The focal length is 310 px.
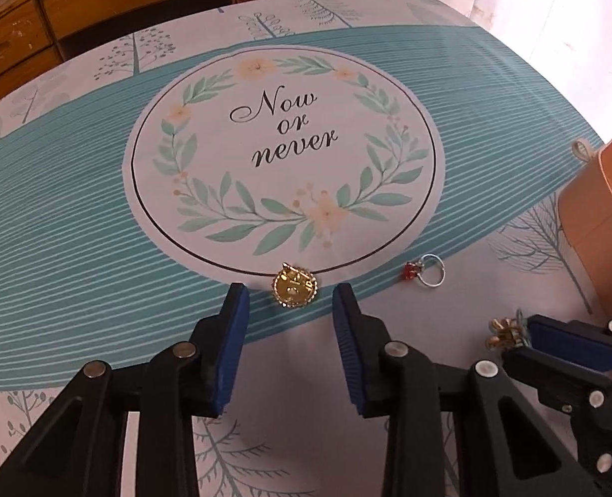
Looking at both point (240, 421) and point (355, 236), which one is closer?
point (240, 421)

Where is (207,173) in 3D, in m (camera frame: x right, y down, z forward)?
(-0.054, -0.041, 0.159)

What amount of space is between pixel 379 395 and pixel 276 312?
68 millimetres

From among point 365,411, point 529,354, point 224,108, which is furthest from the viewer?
point 224,108

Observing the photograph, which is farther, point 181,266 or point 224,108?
point 224,108

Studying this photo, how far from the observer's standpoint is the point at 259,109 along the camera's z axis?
182 mm

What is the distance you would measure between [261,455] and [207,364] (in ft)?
0.200

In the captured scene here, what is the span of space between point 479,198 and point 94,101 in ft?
0.963

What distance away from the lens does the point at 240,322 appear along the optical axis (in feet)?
0.345

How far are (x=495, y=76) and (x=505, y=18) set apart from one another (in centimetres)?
30.4

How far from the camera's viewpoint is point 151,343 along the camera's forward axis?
12.0 centimetres

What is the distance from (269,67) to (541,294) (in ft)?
0.796

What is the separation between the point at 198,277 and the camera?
0.135 metres

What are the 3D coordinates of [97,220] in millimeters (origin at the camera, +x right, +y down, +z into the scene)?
(-116, -12, 143)

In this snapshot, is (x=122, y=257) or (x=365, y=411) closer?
(x=365, y=411)

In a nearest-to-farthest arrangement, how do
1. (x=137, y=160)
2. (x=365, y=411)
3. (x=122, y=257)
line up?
(x=365, y=411)
(x=122, y=257)
(x=137, y=160)

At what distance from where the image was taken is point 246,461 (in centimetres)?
10.3

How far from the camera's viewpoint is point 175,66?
0.204 m

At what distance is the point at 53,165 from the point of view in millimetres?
157

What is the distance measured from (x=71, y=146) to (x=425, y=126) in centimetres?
25.2

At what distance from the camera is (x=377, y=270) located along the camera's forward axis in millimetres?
140

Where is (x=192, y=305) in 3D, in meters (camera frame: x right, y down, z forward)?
(-0.050, 0.026, 0.129)

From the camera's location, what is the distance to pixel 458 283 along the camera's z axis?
13.9 cm
